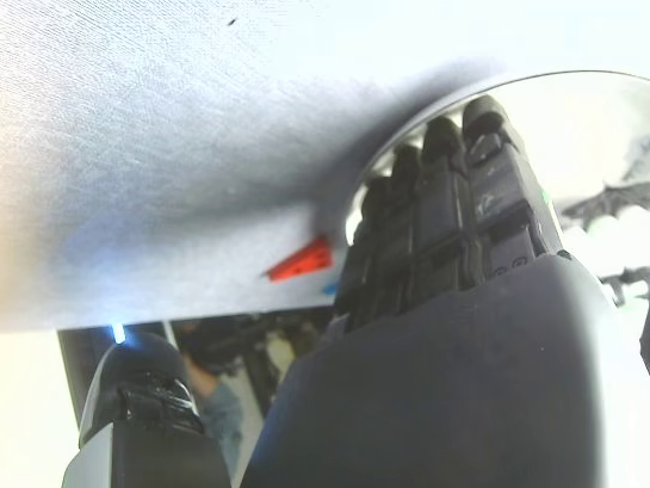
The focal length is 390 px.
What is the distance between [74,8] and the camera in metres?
0.08

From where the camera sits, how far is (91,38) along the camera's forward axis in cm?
9.1

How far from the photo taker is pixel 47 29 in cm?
8.5

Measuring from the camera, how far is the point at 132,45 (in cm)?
9.6
